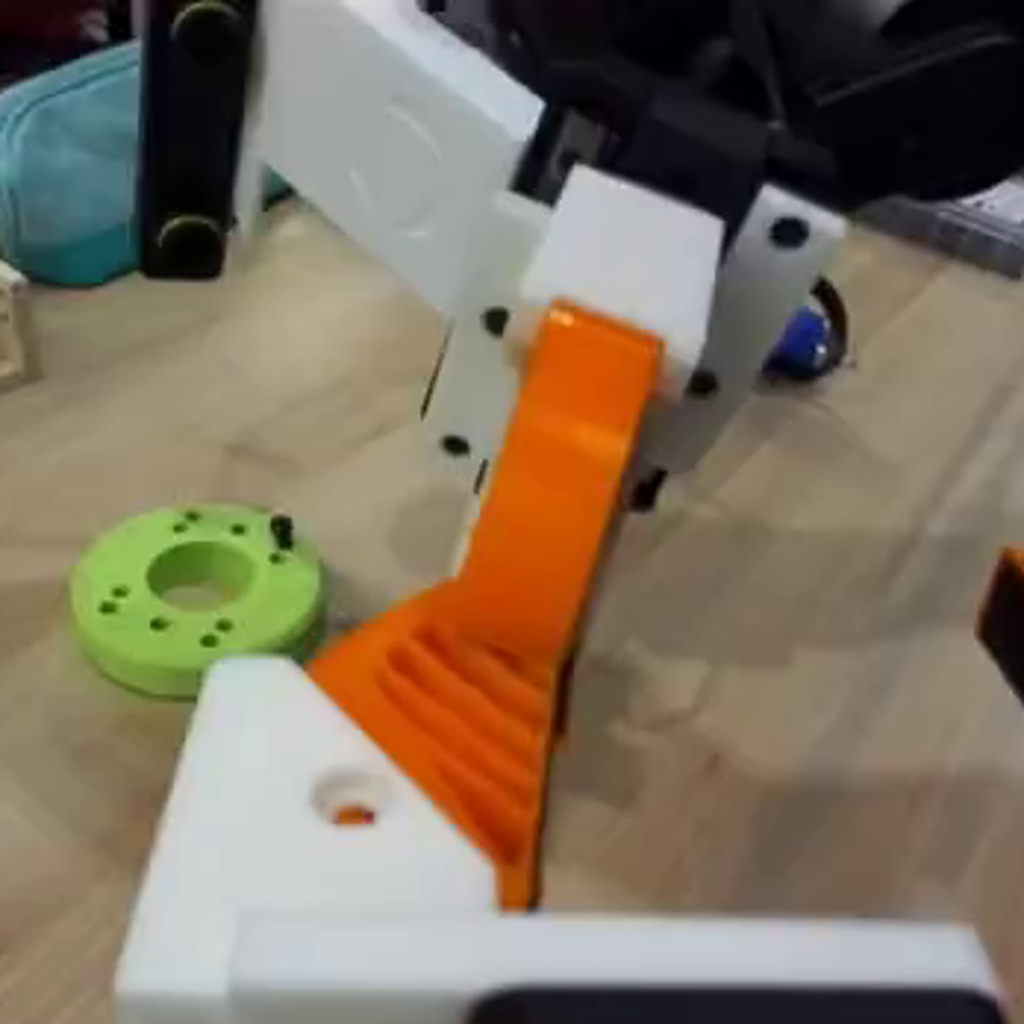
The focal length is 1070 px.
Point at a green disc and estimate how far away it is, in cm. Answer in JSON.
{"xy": [192, 589], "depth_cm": 40.2}
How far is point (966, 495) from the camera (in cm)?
54.1
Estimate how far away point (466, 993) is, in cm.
8.2
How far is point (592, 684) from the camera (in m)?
0.398
